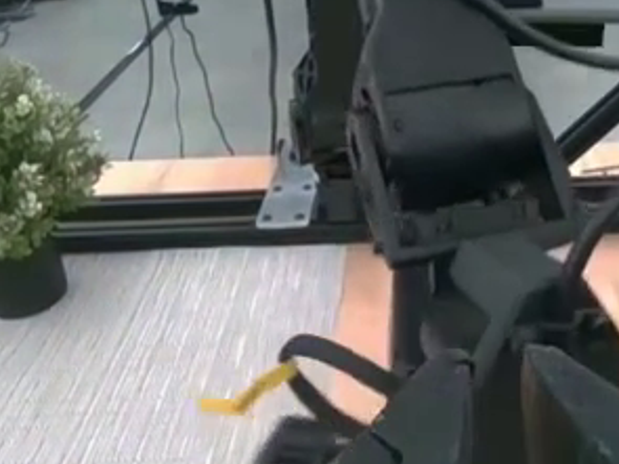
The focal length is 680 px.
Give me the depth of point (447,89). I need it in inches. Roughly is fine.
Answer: It's 11 inches away.
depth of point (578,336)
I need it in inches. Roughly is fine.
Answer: About 9 inches from the camera.
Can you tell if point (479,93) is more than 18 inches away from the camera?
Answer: No
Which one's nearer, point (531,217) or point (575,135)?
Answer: Point (531,217).
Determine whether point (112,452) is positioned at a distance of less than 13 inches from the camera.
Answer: No
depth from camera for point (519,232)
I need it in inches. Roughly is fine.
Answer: Estimated at 11 inches.
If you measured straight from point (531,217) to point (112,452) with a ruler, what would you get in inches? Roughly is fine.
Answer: They're about 13 inches apart.
